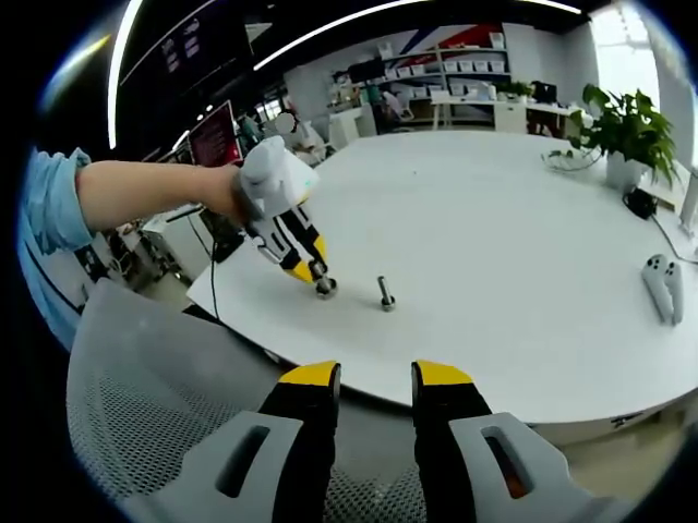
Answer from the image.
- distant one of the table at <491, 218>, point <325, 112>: point <325, 112>
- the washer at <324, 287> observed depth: 14.0 inches
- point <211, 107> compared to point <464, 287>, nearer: point <464, 287>
